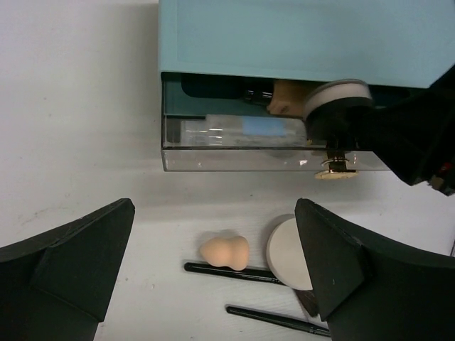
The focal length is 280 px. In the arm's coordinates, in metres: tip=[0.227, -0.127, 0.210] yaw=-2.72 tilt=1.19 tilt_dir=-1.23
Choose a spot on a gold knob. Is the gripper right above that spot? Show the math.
Gold knob: pixel (334, 172)
Where the gripper would land: (194, 235)
Offset right in the picture ~ 0.118 m
Offset up in the picture ~ 0.047 m
Picture right, in the arm's axes = (cos(yaw), sin(yaw)) = (cos(-2.72), sin(-2.72)) = (-0.912, -0.409)
Picture up, in the arm's axes = (-sin(yaw), cos(yaw)) = (0.409, -0.912)
Move = offset right * picture right + offset up * picture up = 0.118 * (-0.912, -0.409) + 0.047 * (0.409, -0.912) = (-0.088, -0.091) m
New position = tip + move = (0.227, -0.127) + (-0.088, -0.091) = (0.139, -0.218) m
Distance to move = sqrt((-0.088)**2 + (-0.091)**2) = 0.127 m
Lined up (within 0.02 m)? 0.127 >= 0.02, so no
